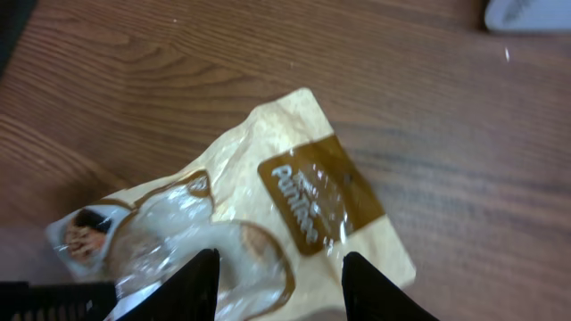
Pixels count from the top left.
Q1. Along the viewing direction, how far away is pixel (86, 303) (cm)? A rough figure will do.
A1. 16cm, roughly.

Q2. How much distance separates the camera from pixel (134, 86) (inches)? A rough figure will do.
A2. About 11in.

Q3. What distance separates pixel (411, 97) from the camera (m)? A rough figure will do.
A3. Its depth is about 0.21m.

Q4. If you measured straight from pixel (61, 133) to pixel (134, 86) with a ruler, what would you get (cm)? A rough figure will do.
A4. About 9cm, straight-line.

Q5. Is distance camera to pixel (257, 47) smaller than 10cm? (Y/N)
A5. N

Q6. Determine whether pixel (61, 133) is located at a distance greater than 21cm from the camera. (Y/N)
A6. Y

